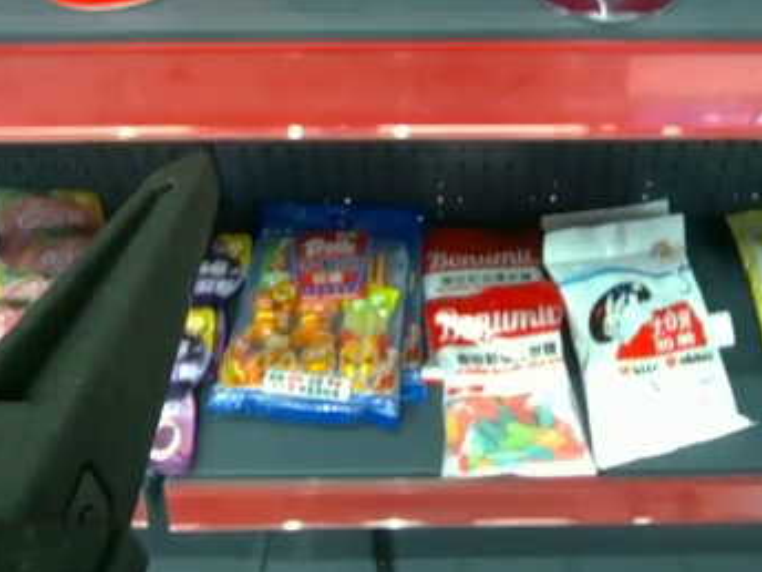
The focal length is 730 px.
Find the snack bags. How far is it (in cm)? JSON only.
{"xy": [320, 313], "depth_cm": 66.4}
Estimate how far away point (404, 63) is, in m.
0.302
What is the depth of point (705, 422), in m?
0.614
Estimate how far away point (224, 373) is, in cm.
62.2
